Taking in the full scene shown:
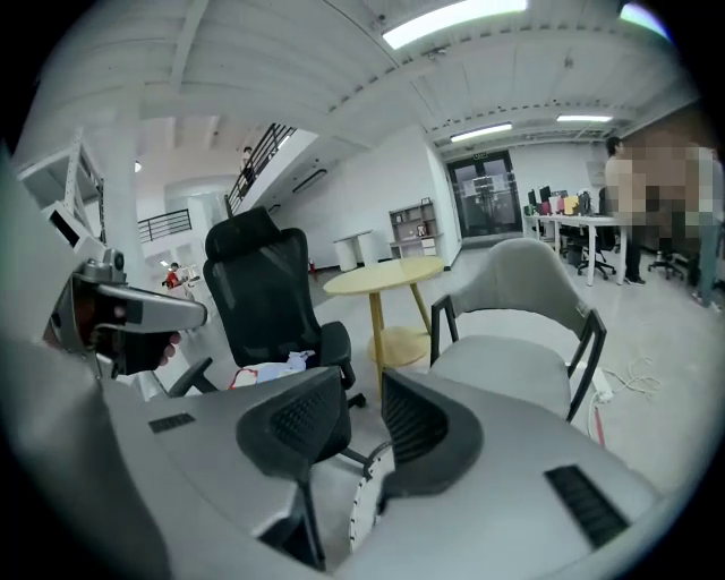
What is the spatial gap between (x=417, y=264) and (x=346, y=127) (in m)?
2.802

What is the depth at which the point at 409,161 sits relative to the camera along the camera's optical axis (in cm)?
260.1

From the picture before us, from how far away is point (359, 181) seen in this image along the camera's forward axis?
10.713 ft

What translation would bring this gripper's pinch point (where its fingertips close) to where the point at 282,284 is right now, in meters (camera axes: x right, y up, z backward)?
(-0.331, 0.061, -0.578)

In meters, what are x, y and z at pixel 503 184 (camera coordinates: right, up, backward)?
(3.731, 2.721, -3.352)

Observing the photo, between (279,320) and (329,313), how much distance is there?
1.366 meters

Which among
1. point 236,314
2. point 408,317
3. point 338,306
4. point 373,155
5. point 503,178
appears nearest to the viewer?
point 236,314

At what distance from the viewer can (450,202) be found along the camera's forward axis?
347.3cm

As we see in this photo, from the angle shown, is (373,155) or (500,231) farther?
(500,231)

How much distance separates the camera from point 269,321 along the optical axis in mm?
687

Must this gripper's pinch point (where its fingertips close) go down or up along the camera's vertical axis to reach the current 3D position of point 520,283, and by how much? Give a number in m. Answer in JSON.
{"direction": "up", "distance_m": 0.064}

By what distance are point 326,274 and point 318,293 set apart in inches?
62.02

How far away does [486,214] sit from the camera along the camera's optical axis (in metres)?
3.914

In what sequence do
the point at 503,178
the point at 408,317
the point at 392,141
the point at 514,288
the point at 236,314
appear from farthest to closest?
the point at 503,178, the point at 392,141, the point at 408,317, the point at 236,314, the point at 514,288

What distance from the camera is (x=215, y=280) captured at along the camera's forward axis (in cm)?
63.8

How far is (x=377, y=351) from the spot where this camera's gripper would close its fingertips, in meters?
0.726

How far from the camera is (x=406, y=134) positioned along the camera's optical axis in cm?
242.0

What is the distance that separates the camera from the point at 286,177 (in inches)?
122.50

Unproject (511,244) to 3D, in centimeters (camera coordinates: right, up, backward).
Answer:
(56.6, 16.2, -52.0)

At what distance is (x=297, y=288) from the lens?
27.30 inches

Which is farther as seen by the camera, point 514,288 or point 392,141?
point 392,141

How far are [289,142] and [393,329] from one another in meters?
3.440

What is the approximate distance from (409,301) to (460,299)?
1527 mm

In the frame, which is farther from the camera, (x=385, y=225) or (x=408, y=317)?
(x=385, y=225)

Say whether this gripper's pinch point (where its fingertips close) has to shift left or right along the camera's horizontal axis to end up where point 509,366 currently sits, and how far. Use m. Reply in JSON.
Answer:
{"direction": "right", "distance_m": 0.452}

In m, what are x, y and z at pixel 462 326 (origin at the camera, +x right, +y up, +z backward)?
(0.854, -0.343, -1.318)

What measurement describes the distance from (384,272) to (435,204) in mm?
2578
